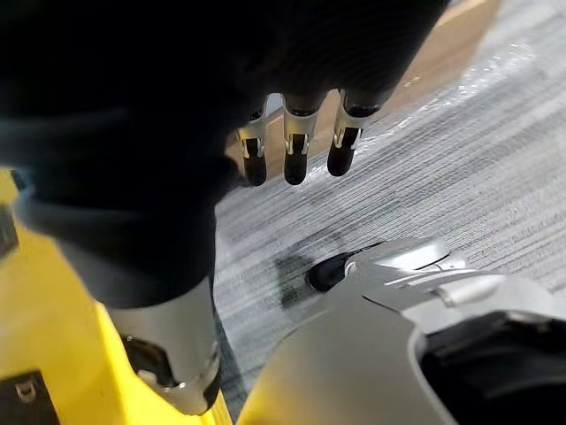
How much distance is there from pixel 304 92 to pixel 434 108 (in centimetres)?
57.6

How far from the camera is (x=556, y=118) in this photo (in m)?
0.474

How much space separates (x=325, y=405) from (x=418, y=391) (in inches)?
0.84

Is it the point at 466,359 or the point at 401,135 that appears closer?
the point at 466,359

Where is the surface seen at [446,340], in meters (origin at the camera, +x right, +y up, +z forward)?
(0.042, -0.029, 0.066)

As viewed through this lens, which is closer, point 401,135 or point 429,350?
point 429,350

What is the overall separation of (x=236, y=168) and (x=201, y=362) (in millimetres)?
63

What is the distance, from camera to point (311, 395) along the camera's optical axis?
6.7cm

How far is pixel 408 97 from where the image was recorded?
536mm

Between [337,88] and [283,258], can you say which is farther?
[283,258]

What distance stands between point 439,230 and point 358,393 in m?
0.520

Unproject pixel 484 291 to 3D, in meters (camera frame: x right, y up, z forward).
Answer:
(0.067, -0.022, 0.085)

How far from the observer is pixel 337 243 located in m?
0.531

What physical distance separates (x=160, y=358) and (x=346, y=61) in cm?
9.4

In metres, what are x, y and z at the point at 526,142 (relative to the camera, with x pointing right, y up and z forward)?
(0.465, 0.148, 0.482)

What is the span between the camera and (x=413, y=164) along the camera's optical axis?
1.700 ft

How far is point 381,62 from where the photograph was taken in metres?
0.068

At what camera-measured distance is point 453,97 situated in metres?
0.516

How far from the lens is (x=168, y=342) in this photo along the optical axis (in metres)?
0.074

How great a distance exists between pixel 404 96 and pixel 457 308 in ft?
1.910

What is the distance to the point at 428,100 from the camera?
526 millimetres
